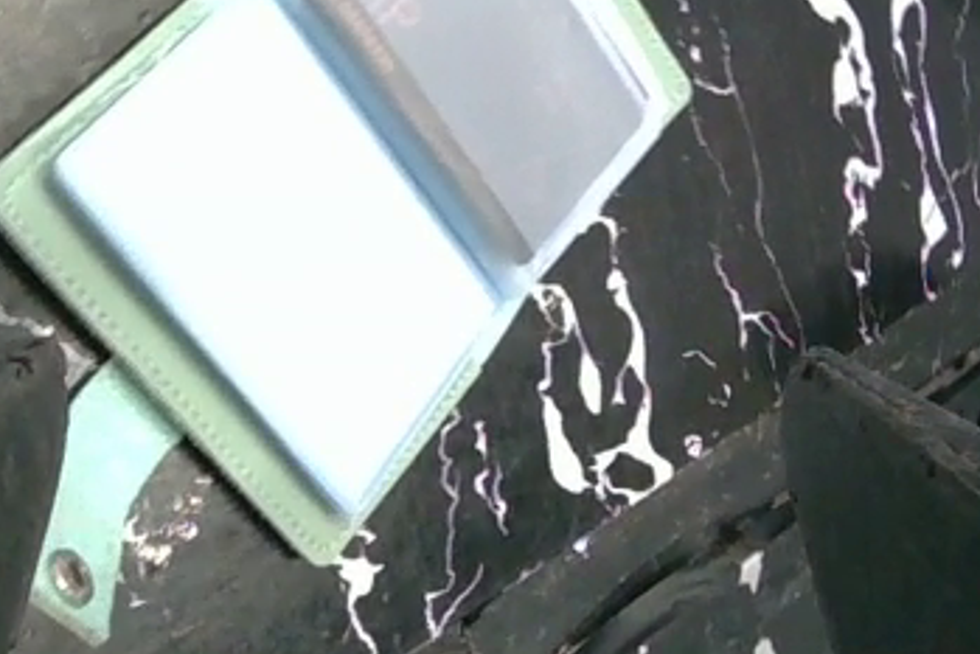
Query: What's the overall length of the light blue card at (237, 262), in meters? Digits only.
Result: 0.091
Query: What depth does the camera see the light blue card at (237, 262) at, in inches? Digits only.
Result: 9.2
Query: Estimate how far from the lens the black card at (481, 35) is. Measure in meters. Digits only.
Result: 0.270
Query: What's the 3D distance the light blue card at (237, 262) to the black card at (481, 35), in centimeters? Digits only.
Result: 7.8
